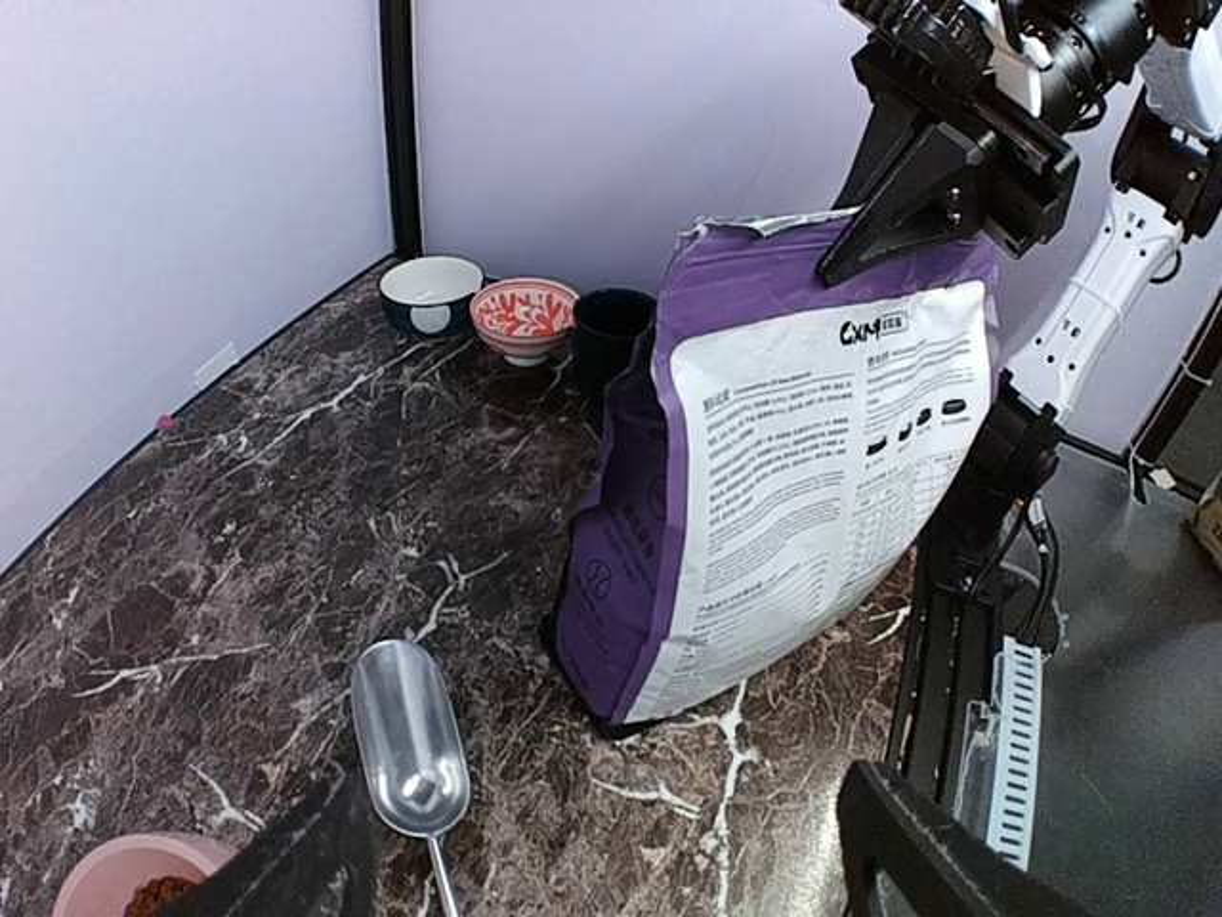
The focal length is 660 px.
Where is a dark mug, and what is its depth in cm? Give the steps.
Position in the image: (608, 316)
Endpoints: (576, 385), (624, 290)
Size in the image = sqrt((624 - 576)^2 + (385 - 290)^2) = 106 px
True size ≈ 10.5 cm
Distance from the camera = focal length * true size / size in the image = 660 * 10.5 / 106 = 65.4 cm
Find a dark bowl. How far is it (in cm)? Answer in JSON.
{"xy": [426, 291], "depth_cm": 64.8}
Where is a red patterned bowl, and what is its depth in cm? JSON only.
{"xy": [524, 316], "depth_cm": 69.2}
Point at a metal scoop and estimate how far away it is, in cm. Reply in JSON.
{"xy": [409, 740], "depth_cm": 33.7}
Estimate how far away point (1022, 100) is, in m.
0.18
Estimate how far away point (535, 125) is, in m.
0.71
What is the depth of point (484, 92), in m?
0.71
